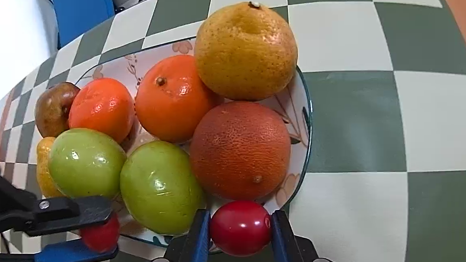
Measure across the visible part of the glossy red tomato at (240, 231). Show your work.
True span ~ 2.7 cm
Edge pixels: (240, 200), (240, 256)
Apparent span = 256 - 200 = 56 px
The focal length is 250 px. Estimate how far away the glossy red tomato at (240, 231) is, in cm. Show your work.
Distance = focal length * true span / apparent span = 250 * 2.7 / 56 = 12.1 cm
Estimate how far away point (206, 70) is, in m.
0.124
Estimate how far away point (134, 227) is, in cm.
16.6
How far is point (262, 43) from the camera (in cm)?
10.8
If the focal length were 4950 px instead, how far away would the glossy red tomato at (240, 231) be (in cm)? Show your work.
Distance = focal length * true span / apparent span = 4950 * 2.7 / 56 = 238.7 cm
